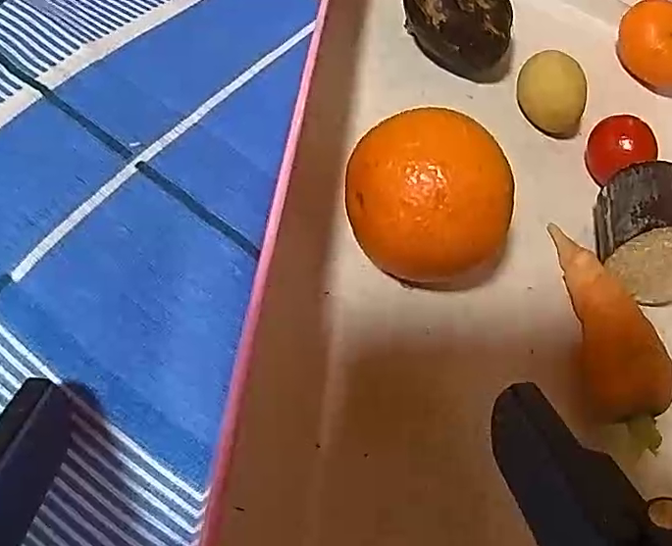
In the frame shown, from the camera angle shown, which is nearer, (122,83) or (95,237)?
(95,237)

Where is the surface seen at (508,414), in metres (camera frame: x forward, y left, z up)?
(0.106, -0.032, -0.026)

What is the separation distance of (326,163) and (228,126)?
28mm

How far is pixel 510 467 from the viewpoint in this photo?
10.3 cm

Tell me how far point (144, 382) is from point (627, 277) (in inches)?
5.13

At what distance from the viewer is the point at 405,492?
12.0cm

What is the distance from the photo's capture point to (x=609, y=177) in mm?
167

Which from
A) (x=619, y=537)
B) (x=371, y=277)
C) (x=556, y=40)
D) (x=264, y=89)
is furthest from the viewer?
(x=556, y=40)

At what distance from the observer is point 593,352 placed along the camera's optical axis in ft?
0.47

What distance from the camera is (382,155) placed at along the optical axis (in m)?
0.13

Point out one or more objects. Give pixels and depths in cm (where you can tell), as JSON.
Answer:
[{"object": "dark cut chunk", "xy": [658, 232], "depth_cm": 14.4}, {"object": "pink-rimmed tray", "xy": [275, 280]}, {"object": "carrot", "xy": [616, 329], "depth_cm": 14.1}, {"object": "dark wrinkled fruit", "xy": [456, 9], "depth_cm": 17.6}, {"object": "pale yellow-green fruit", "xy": [550, 92], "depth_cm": 18.5}, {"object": "red tomato", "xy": [620, 145], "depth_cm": 17.7}]

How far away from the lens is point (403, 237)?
12.6cm

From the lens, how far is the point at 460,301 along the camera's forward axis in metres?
0.15

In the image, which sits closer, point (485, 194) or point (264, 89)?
point (485, 194)

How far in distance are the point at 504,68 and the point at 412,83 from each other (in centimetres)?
4.8

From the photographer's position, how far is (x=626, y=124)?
0.18 metres

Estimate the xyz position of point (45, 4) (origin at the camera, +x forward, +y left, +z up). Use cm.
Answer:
(16.1, 9.1, 8.4)

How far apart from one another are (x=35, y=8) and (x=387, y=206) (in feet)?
0.42
